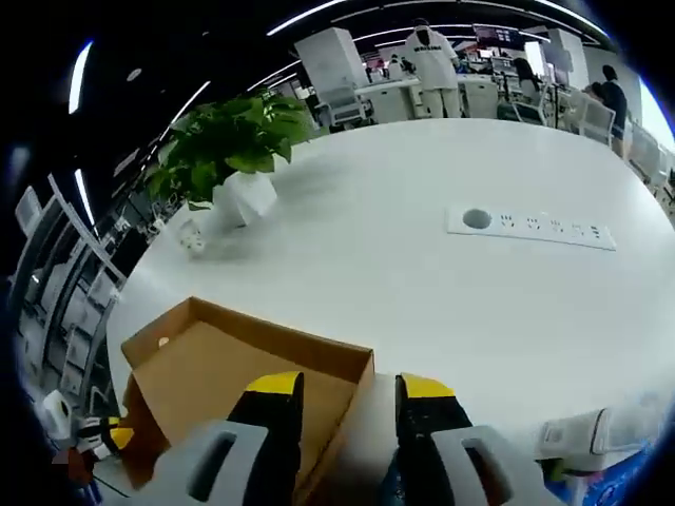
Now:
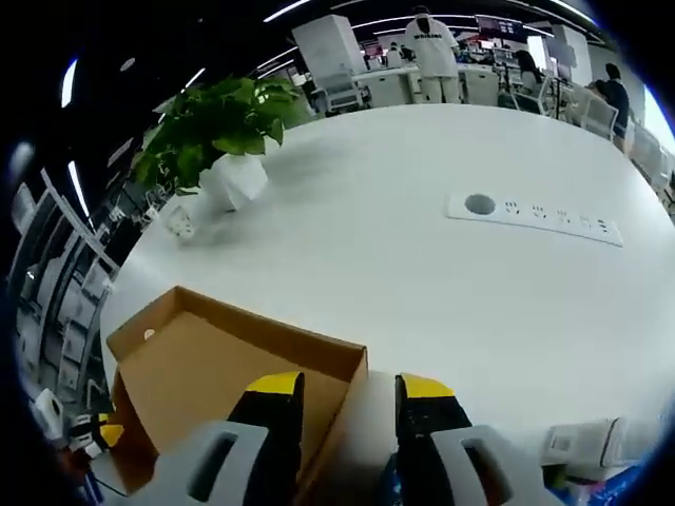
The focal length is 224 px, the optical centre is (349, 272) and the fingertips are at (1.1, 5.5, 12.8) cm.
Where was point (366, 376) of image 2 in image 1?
[373, 378]
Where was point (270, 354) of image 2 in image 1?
[284, 360]
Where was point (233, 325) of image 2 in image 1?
[252, 334]
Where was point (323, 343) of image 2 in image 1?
[334, 347]
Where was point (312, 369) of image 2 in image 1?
[322, 372]
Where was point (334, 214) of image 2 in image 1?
[340, 230]
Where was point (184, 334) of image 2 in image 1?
[198, 342]
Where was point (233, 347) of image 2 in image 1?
[249, 354]
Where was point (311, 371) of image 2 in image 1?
[321, 374]
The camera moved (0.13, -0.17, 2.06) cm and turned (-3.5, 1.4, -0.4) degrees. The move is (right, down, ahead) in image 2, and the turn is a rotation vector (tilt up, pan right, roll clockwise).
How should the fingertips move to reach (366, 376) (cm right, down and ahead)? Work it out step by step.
In image 1: (373, 378)
Lens distortion: small
Without the rotation = (373, 378) rotated by (3.5, -1.4, 0.4) degrees = (366, 362)
Shift in y = 362 - 376 = -14 px
Pixels from centre = 362 - 272 = 90 px
Depth = (focal length * move down - pixels from centre * move ahead) / shift = (224 * (-0.17) - 90 * 2.06) / (-14) = (-38.08 - 185.4) / (-14) = -223.48 / (-14) = 16.0 cm
Right of the camera: about 1.3 cm
Down from the camera: about 8.2 cm
Offset = (right, down, depth) - fingertips = (1.3, 8.2, 16.0) - (1.1, 5.5, 12.8) = (0.2, 2.7, 3.2) cm
Between the fingers? no
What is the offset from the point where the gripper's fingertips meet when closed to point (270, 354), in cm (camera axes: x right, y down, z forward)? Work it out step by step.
In image 1: (284, 360)
Lens distortion: small
Without the rotation = (284, 360) rotated by (3.5, -1.4, 0.4) degrees = (279, 345)
Shift in x = 279 - 270 = 9 px, too small to triangulate
Depth by eye: about 19.6 cm
Right of the camera: about -7.6 cm
Down from the camera: about 8.0 cm
Offset = (right, down, depth) - fingertips = (-7.6, 8.0, 19.6) - (1.1, 5.5, 12.8) = (-8.7, 2.5, 6.8) cm
Between the fingers? no
